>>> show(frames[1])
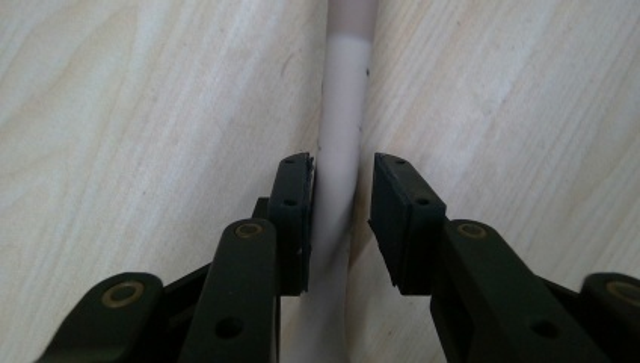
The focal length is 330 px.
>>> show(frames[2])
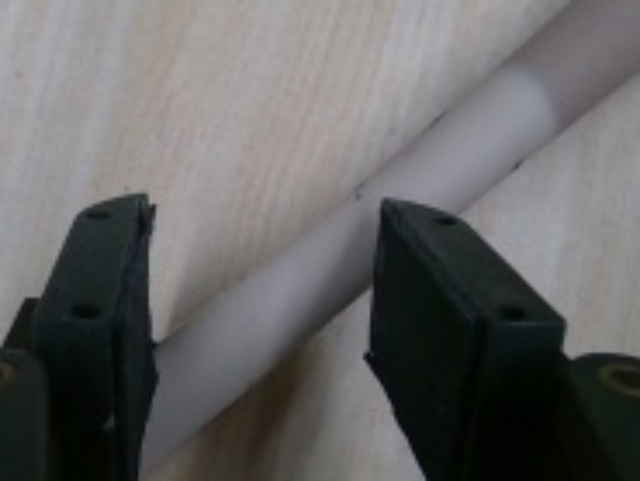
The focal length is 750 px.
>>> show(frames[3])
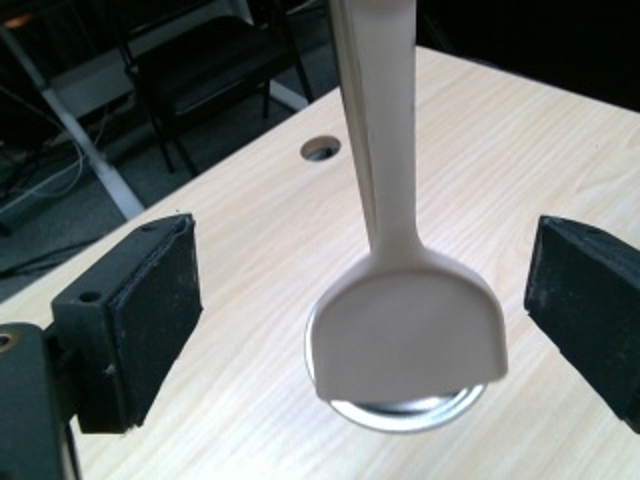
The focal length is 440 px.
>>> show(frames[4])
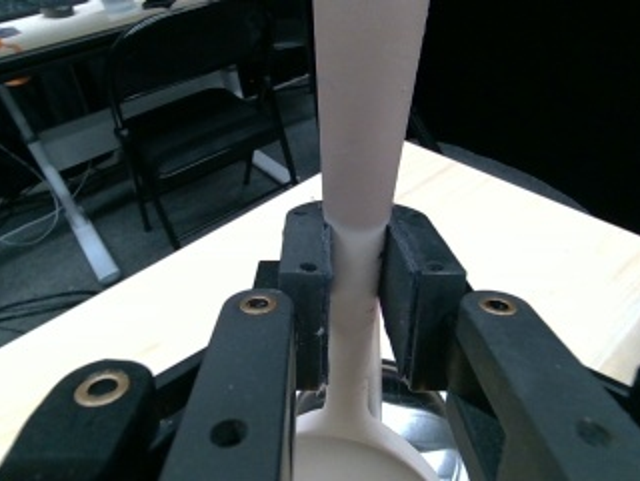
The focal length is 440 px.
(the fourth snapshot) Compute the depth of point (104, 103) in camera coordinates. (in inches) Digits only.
67.3
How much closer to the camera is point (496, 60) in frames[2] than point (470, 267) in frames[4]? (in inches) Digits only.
12.6
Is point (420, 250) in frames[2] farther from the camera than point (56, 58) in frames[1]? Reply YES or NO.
NO
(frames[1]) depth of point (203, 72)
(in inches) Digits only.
4.7
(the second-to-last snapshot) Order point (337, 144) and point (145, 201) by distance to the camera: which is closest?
point (337, 144)
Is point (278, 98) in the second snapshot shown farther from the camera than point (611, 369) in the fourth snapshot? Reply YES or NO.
NO
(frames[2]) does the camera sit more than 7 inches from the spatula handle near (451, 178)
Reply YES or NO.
NO
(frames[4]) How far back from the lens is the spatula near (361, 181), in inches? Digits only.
3.4
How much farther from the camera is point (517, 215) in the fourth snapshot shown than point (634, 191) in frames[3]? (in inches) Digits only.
5.1
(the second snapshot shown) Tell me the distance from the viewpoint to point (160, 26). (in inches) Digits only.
5.3
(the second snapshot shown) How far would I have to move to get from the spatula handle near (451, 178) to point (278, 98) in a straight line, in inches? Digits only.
1.5
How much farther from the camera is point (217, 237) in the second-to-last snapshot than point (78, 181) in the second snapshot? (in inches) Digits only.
13.3
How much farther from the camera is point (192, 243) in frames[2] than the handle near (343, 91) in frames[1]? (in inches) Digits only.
1.6
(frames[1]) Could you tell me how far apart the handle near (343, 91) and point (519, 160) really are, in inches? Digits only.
2.9
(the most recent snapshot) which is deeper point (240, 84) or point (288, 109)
point (288, 109)
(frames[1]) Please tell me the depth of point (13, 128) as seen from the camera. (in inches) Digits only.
4.7
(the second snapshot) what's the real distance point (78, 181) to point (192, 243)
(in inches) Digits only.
0.9
